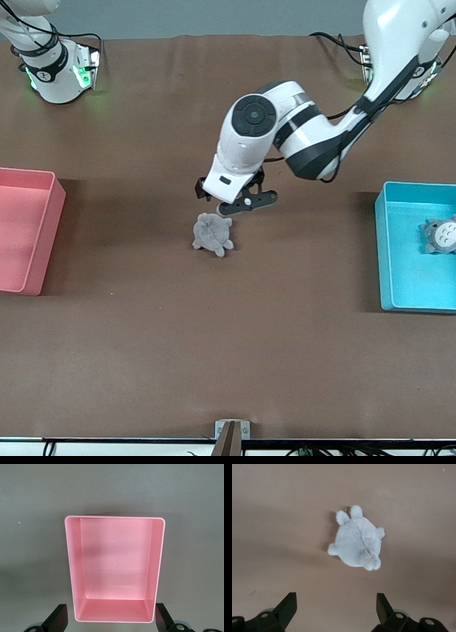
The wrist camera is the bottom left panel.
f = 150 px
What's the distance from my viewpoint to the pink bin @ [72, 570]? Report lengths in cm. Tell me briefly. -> The depth of the pink bin @ [72, 570] is 40.9 centimeters.
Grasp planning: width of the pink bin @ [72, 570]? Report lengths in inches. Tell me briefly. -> The real width of the pink bin @ [72, 570] is roughly 9.5 inches.
